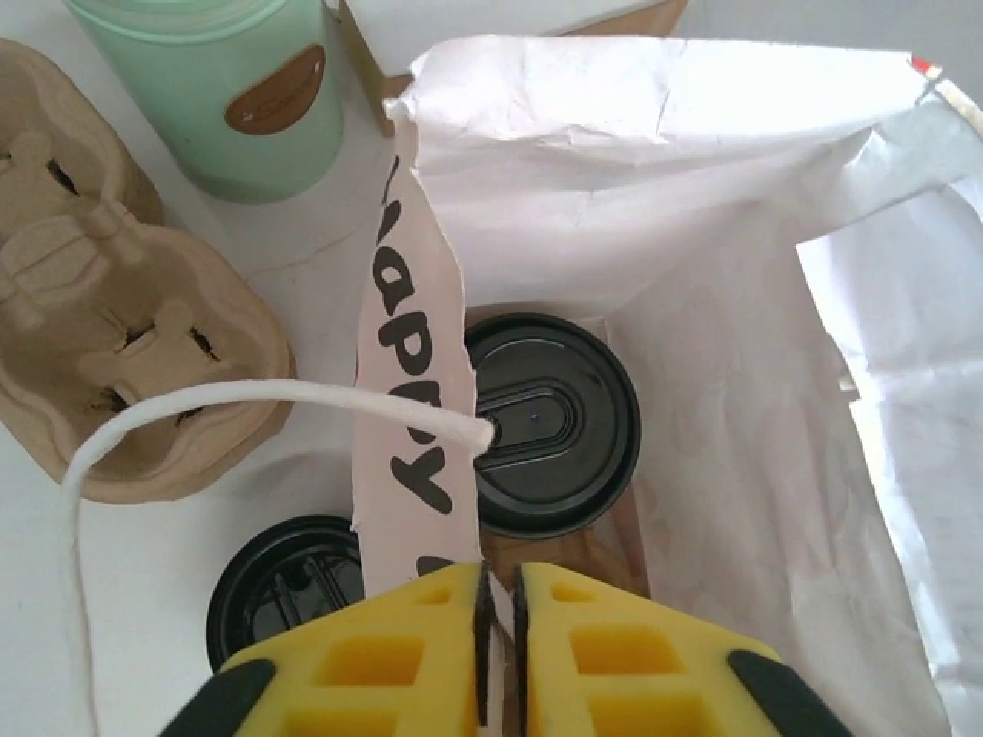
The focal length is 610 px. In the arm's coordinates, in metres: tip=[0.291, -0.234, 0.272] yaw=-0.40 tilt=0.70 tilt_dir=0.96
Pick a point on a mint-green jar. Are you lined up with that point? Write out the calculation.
Mint-green jar: pixel (223, 85)
Spot straight below the gripper: (426, 535)
Gap right in the picture: about -0.095 m
Gap up in the picture: about 0.193 m
Picture right, in the arm's axes = (cos(yaw), sin(yaw)) = (cos(-0.40), sin(-0.40)) = (0.921, -0.389)
Picture up, in the arm's axes = (-sin(yaw), cos(yaw)) = (0.389, 0.921)
Move = gap right * picture right + gap up * picture up = -0.095 * (0.921, -0.389) + 0.193 * (0.389, 0.921) = (-0.012, 0.215) m
New position = tip + move = (0.291, -0.234) + (-0.012, 0.215) = (0.279, -0.019) m
Distance to move = sqrt((-0.012)^2 + 0.215^2) = 0.215 m
Lined up (within 0.02 m)? 0.215 >= 0.02, so no
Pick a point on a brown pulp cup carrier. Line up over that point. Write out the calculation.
Brown pulp cup carrier: pixel (109, 369)
Spot straight below the gripper: (426, 535)
Gap right in the picture: about -0.151 m
Gap up in the picture: about 0.080 m
Picture right, in the arm's axes = (cos(yaw), sin(yaw)) = (cos(-0.40), sin(-0.40)) = (0.921, -0.389)
Picture up, in the arm's axes = (-sin(yaw), cos(yaw)) = (0.389, 0.921)
Move = gap right * picture right + gap up * picture up = -0.151 * (0.921, -0.389) + 0.080 * (0.389, 0.921) = (-0.108, 0.132) m
New position = tip + move = (0.291, -0.234) + (-0.108, 0.132) = (0.183, -0.102) m
Distance to move = sqrt((-0.108)^2 + 0.132^2) = 0.171 m
Lined up before the move (within 0.02 m)? 0.171 >= 0.02, so no
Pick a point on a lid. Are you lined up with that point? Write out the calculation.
Lid: pixel (546, 423)
Spot straight below the gripper: (426, 535)
Gap right in the picture: about 0.039 m
Gap up in the picture: about 0.045 m
Picture right, in the arm's axes = (cos(yaw), sin(yaw)) = (cos(-0.40), sin(-0.40)) = (0.921, -0.389)
Picture up, in the arm's axes = (-sin(yaw), cos(yaw)) = (0.389, 0.921)
Move = gap right * picture right + gap up * picture up = 0.039 * (0.921, -0.389) + 0.045 * (0.389, 0.921) = (0.053, 0.026) m
New position = tip + move = (0.291, -0.234) + (0.053, 0.026) = (0.344, -0.208) m
Distance to move = sqrt(0.053^2 + 0.026^2) = 0.059 m
Lined up (within 0.02 m)? 0.059 >= 0.02, so no
